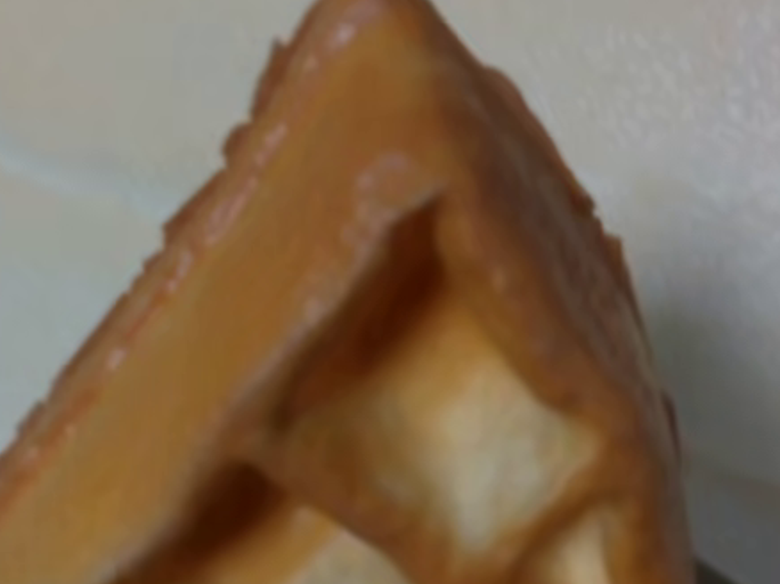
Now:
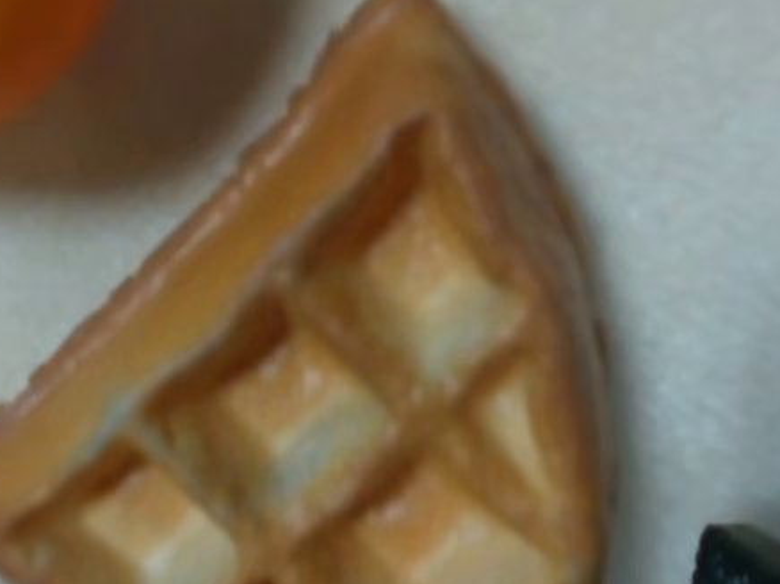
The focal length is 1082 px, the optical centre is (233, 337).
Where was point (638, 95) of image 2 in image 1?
out of view
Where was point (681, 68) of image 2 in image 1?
out of view
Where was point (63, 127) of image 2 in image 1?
out of view
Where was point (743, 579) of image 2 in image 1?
on the gripper
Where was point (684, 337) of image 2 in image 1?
out of view
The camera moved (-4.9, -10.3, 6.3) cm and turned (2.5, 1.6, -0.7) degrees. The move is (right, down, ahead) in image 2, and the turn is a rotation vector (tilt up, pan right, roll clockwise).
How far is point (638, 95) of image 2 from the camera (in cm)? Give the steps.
In image 1: out of view, so can't triangulate
Estimated depth ≈ 13.3 cm
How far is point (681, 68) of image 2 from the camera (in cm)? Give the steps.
In image 1: out of view, so can't triangulate
Estimated depth ≈ 13.2 cm
